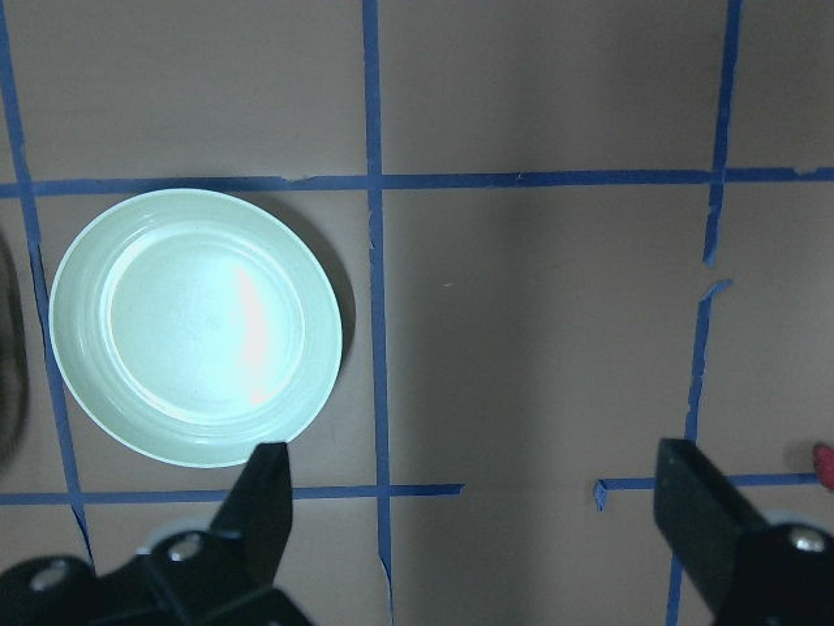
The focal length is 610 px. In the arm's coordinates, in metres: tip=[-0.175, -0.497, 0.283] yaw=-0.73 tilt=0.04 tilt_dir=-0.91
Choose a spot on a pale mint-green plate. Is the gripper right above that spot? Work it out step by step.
Pale mint-green plate: pixel (196, 325)
Where the gripper would land: (435, 279)
Offset right in the picture ≈ -0.173 m
Offset up in the picture ≈ -0.029 m
Picture right, in the arm's axes = (cos(yaw), sin(yaw)) = (cos(-0.73), sin(-0.73)) = (0.745, -0.667)
Picture up, in the arm's axes = (-sin(yaw), cos(yaw)) = (0.667, 0.745)
Move = offset right * picture right + offset up * picture up = -0.173 * (0.745, -0.667) + (-0.029) * (0.667, 0.745) = (-0.148, 0.094) m
New position = tip + move = (-0.175, -0.497) + (-0.148, 0.094) = (-0.323, -0.403) m
Length of the move = sqrt((-0.148)^2 + 0.094^2) = 0.175 m
Lined up (within 0.02 m)? 0.175 >= 0.02, so no
